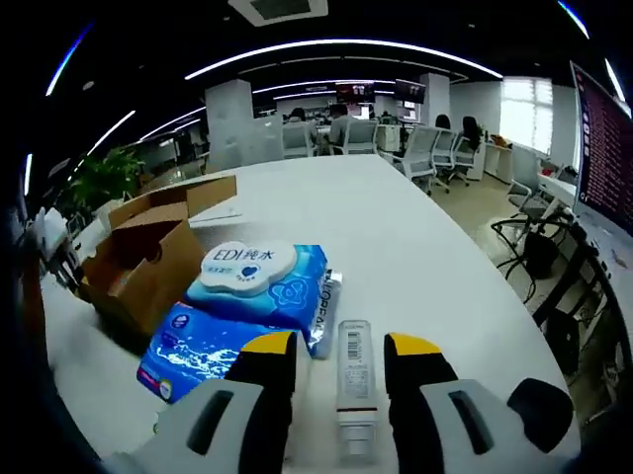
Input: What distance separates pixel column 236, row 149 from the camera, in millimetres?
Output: About 994 millimetres.
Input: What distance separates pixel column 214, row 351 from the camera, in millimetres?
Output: About 119 millimetres.
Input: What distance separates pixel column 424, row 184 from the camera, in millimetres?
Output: About 2594 millimetres.
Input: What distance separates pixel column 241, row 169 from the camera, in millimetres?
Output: About 901 millimetres.
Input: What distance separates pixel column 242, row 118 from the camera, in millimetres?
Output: About 4279 millimetres.
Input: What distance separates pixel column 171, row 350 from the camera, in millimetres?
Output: About 113 millimetres.
